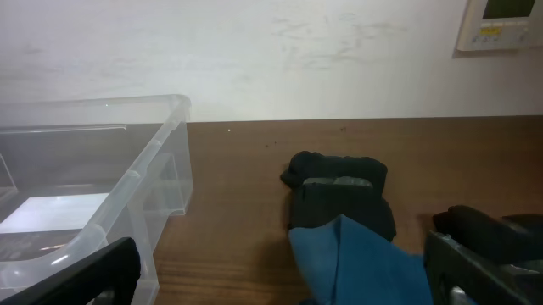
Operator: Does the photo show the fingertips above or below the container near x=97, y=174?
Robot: Below
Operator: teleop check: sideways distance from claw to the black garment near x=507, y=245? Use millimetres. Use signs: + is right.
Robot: 208
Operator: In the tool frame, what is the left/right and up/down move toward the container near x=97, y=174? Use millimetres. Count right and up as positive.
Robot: -276, -142
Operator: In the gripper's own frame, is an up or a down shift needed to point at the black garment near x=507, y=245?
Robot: down
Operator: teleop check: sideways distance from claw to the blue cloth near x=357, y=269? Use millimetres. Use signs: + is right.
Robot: 64
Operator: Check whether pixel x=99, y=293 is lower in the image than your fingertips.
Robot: Yes
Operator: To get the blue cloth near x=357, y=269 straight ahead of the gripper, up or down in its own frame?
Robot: down
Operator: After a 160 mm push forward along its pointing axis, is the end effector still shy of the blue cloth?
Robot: No
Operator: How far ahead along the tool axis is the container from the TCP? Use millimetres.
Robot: 307
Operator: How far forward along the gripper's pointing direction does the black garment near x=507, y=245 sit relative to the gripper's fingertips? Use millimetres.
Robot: 112
